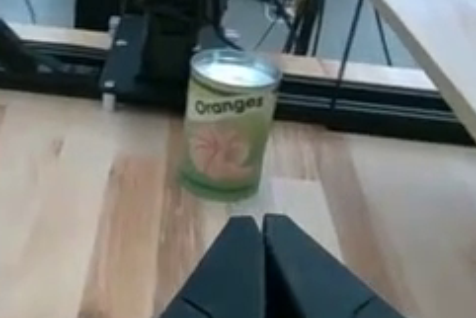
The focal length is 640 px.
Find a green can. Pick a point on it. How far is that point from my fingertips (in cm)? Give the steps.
Where the fingertips would meet: at (249, 243), depth ≈ 10.9 cm
Green can: at (234, 76), depth ≈ 46.3 cm
Forward = object depth - fingertip depth = 46.3 - 10.9 = 35.4 cm
Right of the fingertips ≈ 2.3 cm
Down from the fingertips ≈ -6.1 cm
Distance = sqrt(forward^2 + right^2 + down^2) = sqrt(35.4^2 + 2.3^2 + (-6.1)^2) = 36.0 cm
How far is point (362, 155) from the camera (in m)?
0.590
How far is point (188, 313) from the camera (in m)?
0.069
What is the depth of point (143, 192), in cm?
49.5
